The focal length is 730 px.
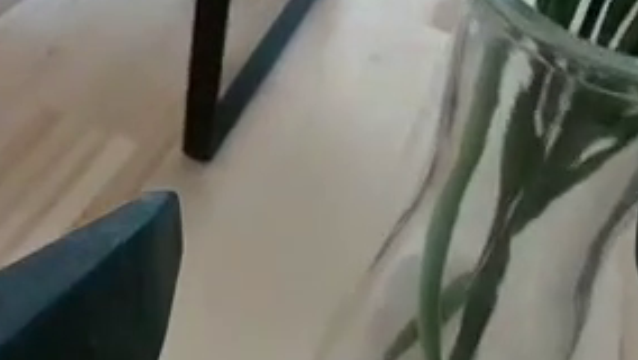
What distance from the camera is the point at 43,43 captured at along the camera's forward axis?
296 mm

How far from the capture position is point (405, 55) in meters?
0.338

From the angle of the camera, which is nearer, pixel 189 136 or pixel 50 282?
pixel 50 282

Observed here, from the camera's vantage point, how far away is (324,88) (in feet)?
1.011

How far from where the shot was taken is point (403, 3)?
0.372m

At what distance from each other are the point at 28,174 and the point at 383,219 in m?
0.121

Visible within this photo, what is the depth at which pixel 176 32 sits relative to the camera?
0.318 meters

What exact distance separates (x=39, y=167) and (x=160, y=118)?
0.048 metres

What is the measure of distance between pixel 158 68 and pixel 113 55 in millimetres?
19

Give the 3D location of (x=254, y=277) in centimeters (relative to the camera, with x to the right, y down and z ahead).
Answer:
(-2.0, 3.0, 23.4)

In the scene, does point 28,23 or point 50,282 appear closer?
point 50,282

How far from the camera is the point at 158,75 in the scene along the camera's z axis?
29.6 cm

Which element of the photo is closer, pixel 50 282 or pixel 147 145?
pixel 50 282

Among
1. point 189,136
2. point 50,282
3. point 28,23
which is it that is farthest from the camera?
point 28,23

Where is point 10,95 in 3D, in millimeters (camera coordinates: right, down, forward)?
(-114, -32, 272)

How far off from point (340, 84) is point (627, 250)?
0.133 metres

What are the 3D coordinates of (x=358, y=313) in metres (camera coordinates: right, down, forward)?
(0.013, 0.041, 0.231)

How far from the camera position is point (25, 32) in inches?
11.76

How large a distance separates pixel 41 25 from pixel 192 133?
9.7cm

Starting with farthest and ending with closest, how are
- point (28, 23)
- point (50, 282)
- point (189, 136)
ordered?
point (28, 23), point (189, 136), point (50, 282)

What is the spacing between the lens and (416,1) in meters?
0.377

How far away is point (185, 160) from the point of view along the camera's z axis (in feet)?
0.867

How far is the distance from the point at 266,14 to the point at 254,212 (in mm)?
126
